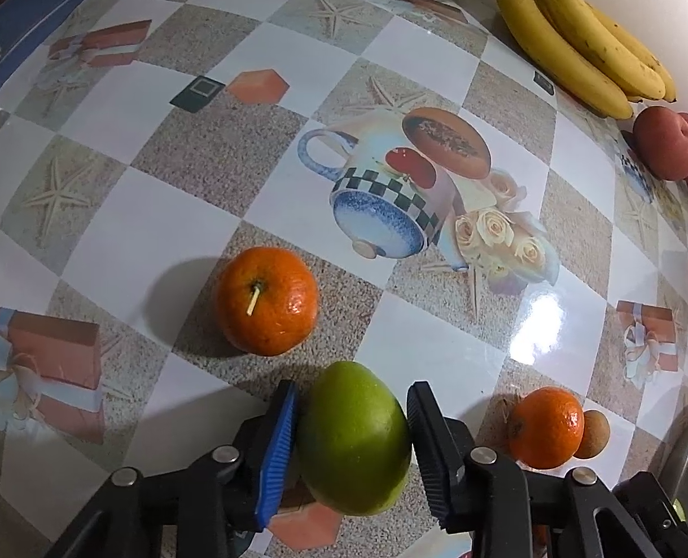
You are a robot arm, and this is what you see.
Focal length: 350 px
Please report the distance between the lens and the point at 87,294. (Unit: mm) About 119 millimetres.
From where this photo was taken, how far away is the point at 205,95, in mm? About 152 millimetres.
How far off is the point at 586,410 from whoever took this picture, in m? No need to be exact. About 0.14 metres.
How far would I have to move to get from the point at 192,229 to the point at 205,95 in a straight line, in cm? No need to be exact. About 8 centimetres.
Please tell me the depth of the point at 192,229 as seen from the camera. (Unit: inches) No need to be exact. About 5 inches.
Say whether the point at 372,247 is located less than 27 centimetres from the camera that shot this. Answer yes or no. Yes.
